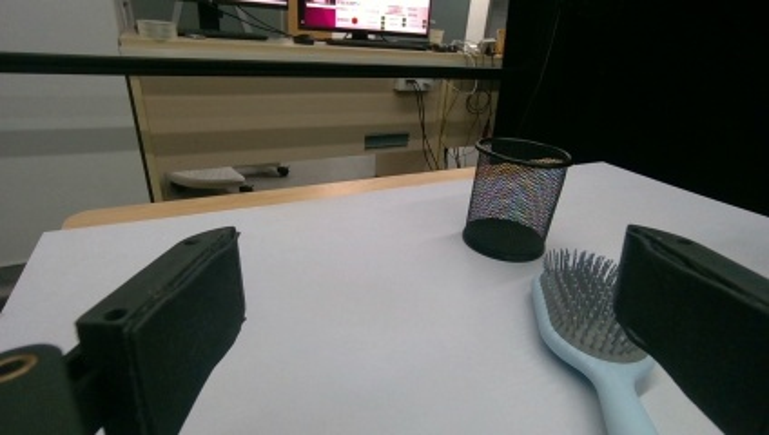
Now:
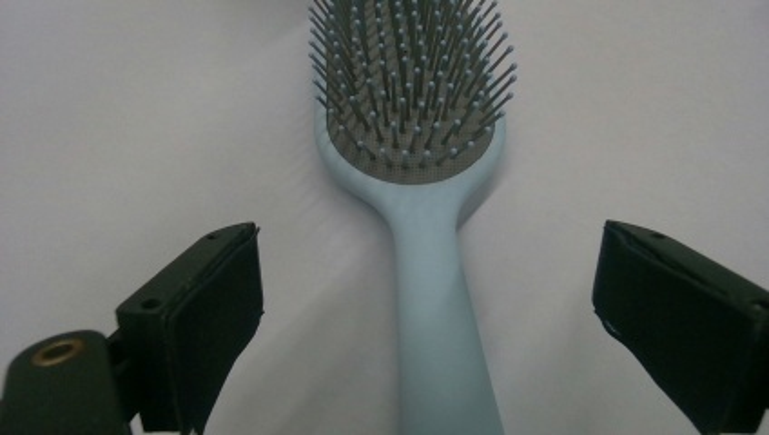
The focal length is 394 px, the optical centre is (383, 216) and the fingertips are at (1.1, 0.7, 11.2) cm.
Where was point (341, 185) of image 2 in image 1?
[558, 356]
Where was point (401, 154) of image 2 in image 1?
[598, 344]
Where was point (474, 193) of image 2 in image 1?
[641, 379]
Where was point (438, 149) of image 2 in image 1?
[620, 345]
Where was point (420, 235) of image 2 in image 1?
[616, 385]
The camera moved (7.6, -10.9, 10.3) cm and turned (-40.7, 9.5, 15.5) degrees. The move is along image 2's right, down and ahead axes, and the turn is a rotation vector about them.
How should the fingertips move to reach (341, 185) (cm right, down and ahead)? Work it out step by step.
In image 1: (558, 356)
Lens distortion: small
With the camera's turn undone = (558, 356) rotated by (40.7, -9.5, -15.5) degrees = (480, 23)
Disparity in y = 23 - 185 = -162 px
Pixels from centre = 23 - 216 = -193 px
Depth = (focal length × move down - pixels from centre × move ahead) / disparity = (394 × (-10.9) - (-193) × 10.3) / (-162) = (-4294.6 - (-1987.9)) / (-162) = -2306.7 / (-162) = 14.2 cm
Right of the camera = (x - centre x) × depth / focal length = (341 - 383) × 14.2 / 394 = -1.5 cm
Down from the camera = (y - centre y) × depth / focal length = (185 - 216) × 14.2 / 394 = -1.1 cm
Offset = (right, down, depth) - fingertips = (-1.5, -1.1, 14.2) - (1.1, 0.7, 11.2) = (-2.6, -1.8, 3.0) cm
Is that point where the fingertips would close? no
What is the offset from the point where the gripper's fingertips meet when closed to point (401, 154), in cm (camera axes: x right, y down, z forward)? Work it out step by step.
In image 1: (598, 344)
Lens distortion: small
With the camera's turn undone = (598, 344) rotated by (40.7, -9.5, -15.5) degrees = (518, -1)
Disparity in y = -1 - 154 = -155 px
Pixels from centre = -1 - 216 = -217 px
Depth = (focal length × move down - pixels from centre × move ahead) / disparity = (394 × (-10.9) - (-217) × 10.3) / (-155) = (-4294.6 - (-2235.1)) / (-155) = -2059.5 / (-155) = 13.3 cm
Right of the camera = (x - centre x) × depth / focal length = (401 - 383) × 13.3 / 394 = 0.6 cm
Down from the camera = (y - centre y) × depth / focal length = (154 - 216) × 13.3 / 394 = -2.1 cm
Offset = (right, down, depth) - fingertips = (0.6, -2.1, 13.3) - (1.1, 0.7, 11.2) = (-0.5, -2.8, 2.1) cm
Is that point where the fingertips would close? no
